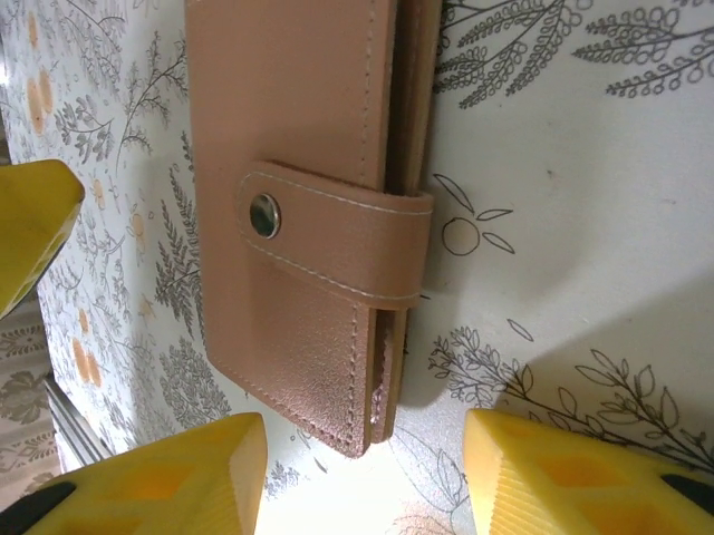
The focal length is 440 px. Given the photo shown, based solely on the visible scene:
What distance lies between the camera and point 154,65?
0.558ft

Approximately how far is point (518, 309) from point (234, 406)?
5.15 inches

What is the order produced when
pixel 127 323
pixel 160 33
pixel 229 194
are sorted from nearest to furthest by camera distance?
pixel 229 194 < pixel 160 33 < pixel 127 323

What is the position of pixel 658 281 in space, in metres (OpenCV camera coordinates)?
(0.045, 0.002, 0.065)

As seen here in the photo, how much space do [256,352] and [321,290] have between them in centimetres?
3.8

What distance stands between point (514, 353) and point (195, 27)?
109 mm

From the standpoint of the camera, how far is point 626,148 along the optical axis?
6.5cm

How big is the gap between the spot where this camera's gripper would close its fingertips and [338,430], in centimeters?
1.0

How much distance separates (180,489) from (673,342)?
0.253ft

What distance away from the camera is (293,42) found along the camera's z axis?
3.44 inches

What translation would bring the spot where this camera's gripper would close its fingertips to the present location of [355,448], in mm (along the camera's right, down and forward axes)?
(-2, 6, 5)

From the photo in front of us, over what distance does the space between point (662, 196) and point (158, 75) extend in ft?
0.57

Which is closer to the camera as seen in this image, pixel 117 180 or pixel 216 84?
pixel 216 84

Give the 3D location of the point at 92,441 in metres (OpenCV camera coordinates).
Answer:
(-0.248, 0.162, 0.398)

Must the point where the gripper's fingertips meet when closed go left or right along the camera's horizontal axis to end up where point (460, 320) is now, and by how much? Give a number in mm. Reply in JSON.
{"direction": "right", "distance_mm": 20}

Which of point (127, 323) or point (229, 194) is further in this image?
point (127, 323)

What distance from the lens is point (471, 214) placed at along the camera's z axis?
0.09 meters

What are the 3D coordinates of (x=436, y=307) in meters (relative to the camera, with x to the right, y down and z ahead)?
(0.017, 0.009, 0.095)

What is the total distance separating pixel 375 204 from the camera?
0.255 feet

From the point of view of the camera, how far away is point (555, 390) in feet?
0.26

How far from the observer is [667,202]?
0.206 feet

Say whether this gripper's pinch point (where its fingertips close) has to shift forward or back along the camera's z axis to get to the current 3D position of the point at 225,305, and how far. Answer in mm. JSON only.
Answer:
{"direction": "forward", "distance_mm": 32}

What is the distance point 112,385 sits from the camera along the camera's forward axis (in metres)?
0.31

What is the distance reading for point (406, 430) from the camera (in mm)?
109

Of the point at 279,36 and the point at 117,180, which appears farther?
the point at 117,180

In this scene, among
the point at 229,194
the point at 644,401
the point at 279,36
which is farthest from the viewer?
the point at 229,194
